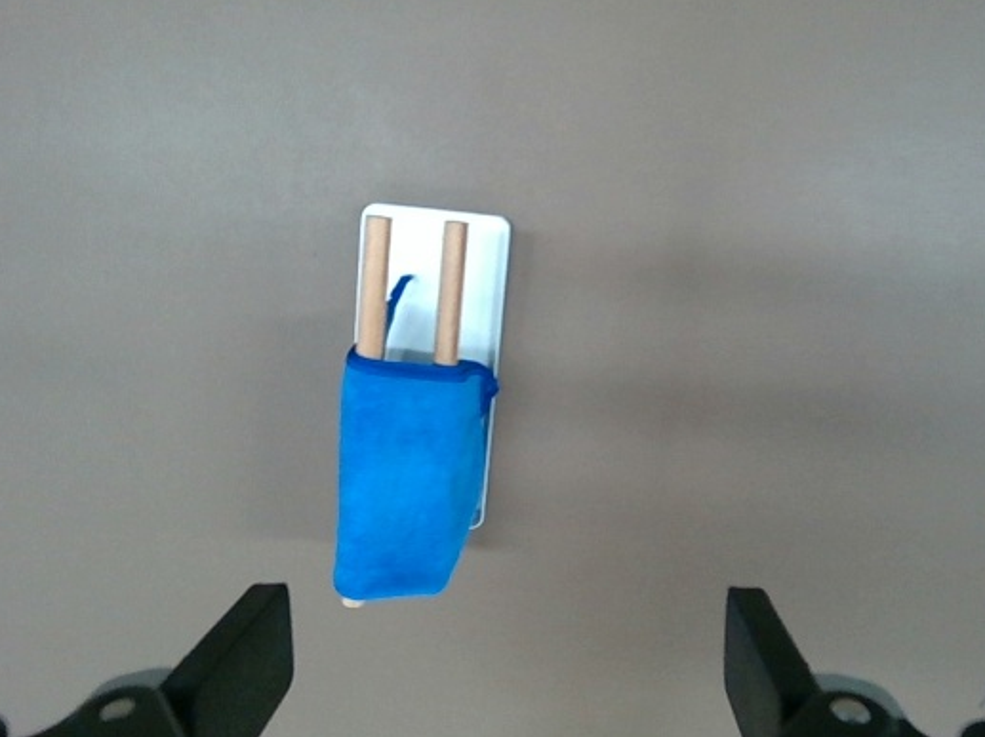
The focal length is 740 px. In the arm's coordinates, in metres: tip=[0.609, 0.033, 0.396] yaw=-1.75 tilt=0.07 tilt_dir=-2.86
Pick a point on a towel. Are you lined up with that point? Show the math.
Towel: pixel (406, 480)
Spot straight below the gripper: (524, 353)
Offset right in the picture: about -0.072 m
Offset up in the picture: about -0.057 m
Picture right, in the arm's axes = (cos(yaw), sin(yaw)) = (cos(-1.75), sin(-1.75)) = (-0.178, -0.984)
Picture up, in the arm's axes = (-sin(yaw), cos(yaw)) = (0.984, -0.178)
Move = offset right * picture right + offset up * picture up = -0.072 * (-0.178, -0.984) + (-0.057) * (0.984, -0.178) = (-0.043, 0.081) m
Target = tip + move = (0.609, 0.033) + (-0.043, 0.081) = (0.566, 0.114) m
Length of the move = sqrt((-0.043)^2 + 0.081^2) = 0.092 m
Lined up (within 0.02 m)? 0.092 >= 0.02, so no
